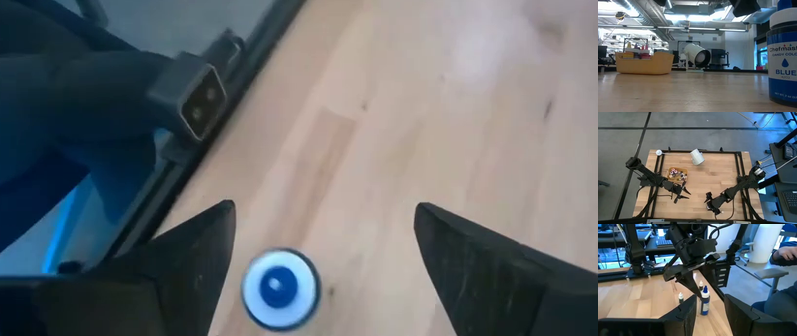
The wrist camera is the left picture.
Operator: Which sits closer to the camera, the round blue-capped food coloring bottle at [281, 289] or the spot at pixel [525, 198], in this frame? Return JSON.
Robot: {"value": "round blue-capped food coloring bottle at [281, 289]"}
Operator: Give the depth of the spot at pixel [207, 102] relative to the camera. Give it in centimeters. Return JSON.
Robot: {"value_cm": 21.4}
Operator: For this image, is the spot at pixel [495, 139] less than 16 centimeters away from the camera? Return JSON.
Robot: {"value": false}
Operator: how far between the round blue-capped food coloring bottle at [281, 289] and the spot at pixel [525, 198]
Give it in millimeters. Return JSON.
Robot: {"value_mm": 206}
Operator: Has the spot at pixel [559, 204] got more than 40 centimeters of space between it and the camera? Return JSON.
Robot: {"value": false}
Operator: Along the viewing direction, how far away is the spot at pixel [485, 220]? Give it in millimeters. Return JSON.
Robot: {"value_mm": 222}
